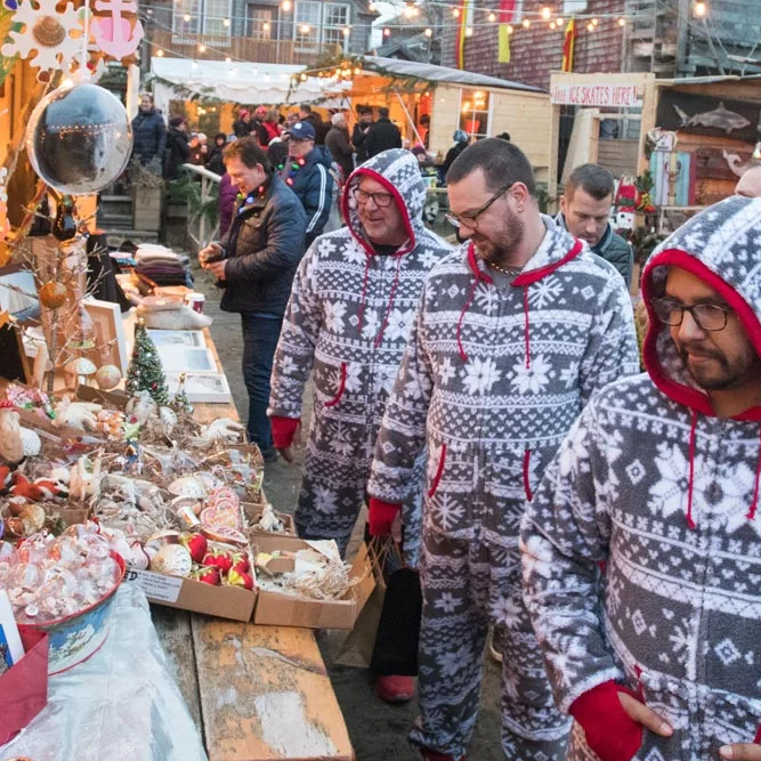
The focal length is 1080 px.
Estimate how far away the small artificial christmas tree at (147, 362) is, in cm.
498.0
